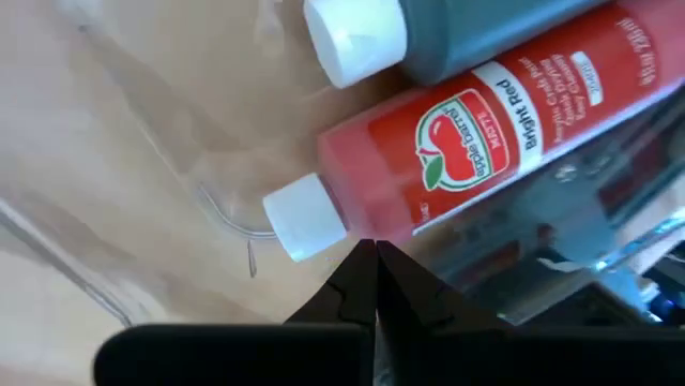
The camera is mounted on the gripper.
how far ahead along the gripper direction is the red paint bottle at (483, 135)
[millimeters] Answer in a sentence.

Ignoring sideways offset, the red paint bottle at (483, 135) is ahead of the fingertips along the tool axis by 17 mm.

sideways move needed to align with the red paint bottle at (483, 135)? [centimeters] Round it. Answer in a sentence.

Relative to the jaws, the side-to-side position of the red paint bottle at (483, 135) is 4 cm to the right.

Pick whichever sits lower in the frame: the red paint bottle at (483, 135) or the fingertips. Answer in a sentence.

In the frame, the fingertips appear lower than the red paint bottle at (483, 135).

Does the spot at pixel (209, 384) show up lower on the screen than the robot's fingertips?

Yes.

